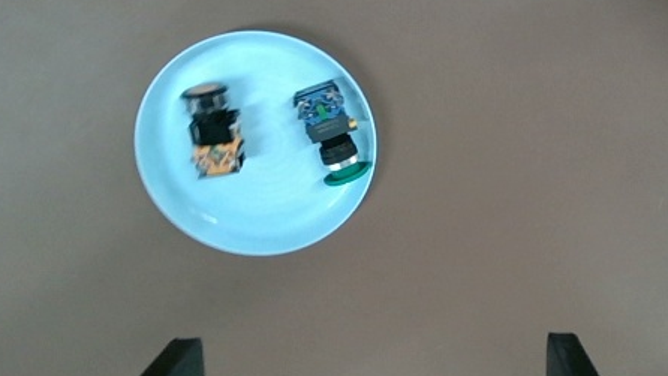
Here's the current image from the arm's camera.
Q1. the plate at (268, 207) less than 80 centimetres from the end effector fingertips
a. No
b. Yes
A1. b. Yes

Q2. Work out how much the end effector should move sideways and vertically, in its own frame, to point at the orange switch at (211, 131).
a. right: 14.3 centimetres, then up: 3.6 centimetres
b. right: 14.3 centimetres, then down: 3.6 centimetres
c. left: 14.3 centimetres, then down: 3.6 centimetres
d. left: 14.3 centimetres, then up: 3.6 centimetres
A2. d. left: 14.3 centimetres, then up: 3.6 centimetres

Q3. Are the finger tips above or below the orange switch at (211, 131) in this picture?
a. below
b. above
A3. a. below

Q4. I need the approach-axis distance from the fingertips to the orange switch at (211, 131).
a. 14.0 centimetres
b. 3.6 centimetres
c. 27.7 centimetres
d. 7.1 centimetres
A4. c. 27.7 centimetres

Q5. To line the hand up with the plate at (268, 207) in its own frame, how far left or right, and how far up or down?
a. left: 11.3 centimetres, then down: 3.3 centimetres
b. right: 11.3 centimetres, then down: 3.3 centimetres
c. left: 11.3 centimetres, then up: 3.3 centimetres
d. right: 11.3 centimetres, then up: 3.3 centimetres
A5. a. left: 11.3 centimetres, then down: 3.3 centimetres

